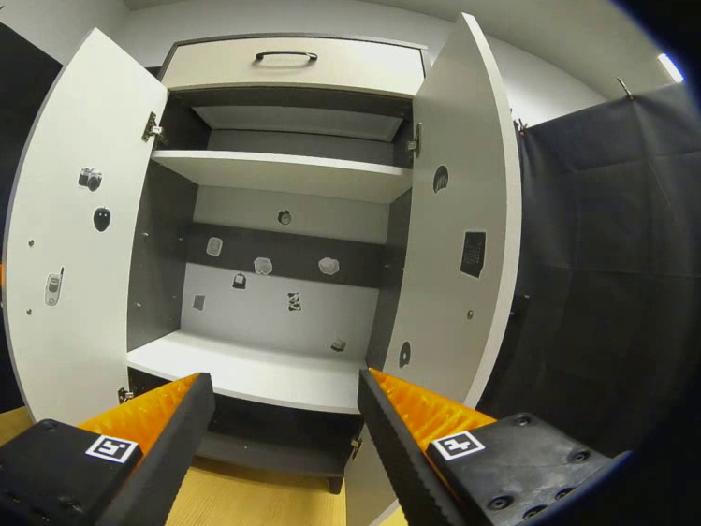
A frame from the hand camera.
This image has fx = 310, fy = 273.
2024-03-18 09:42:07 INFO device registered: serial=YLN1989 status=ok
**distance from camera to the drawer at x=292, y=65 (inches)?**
15.9 inches

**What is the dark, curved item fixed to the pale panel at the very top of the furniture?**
It is a handle for pulling the panel open.

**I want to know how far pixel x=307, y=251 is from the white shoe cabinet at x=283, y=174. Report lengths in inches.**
10.2 inches

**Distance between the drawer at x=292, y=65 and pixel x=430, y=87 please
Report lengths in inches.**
9.6 inches

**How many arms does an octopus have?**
Eight arms

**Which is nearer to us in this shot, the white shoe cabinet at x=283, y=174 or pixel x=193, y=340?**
The white shoe cabinet at x=283, y=174

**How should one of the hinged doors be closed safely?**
Swing it gently, keeping fingers clear.

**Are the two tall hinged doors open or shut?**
Both of the tall hinged doors are open.

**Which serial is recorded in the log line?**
YLN1989

